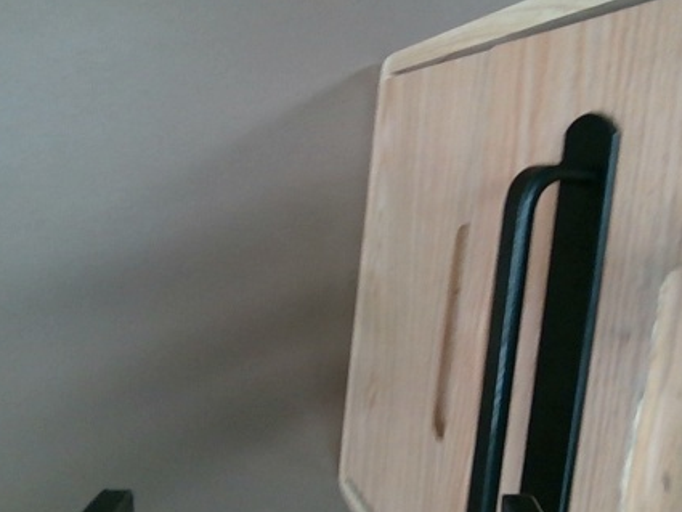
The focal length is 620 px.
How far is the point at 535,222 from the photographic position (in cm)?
24.7

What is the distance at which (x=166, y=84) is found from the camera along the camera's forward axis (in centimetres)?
41.6

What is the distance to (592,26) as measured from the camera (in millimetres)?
230

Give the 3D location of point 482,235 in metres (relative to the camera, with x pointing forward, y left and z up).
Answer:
(0.304, -0.069, 0.010)

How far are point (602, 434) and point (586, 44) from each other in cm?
14.4

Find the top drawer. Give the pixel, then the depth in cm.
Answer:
(419, 281), 37.5 cm

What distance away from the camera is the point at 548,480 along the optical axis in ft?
0.763

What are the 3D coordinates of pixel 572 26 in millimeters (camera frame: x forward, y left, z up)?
(241, -90, 89)

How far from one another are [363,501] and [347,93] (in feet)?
0.980

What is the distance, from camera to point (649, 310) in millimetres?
198

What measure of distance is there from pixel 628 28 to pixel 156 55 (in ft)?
0.986

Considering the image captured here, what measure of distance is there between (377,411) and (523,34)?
26.3 centimetres

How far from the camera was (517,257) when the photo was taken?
0.234 m

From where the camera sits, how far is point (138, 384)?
44.0 cm

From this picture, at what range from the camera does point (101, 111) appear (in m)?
0.406

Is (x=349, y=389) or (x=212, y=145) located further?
(x=349, y=389)

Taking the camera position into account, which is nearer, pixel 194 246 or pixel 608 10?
pixel 608 10

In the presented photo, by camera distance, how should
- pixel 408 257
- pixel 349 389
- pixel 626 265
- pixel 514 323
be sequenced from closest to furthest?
1. pixel 626 265
2. pixel 514 323
3. pixel 408 257
4. pixel 349 389

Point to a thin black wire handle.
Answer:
(501,360)
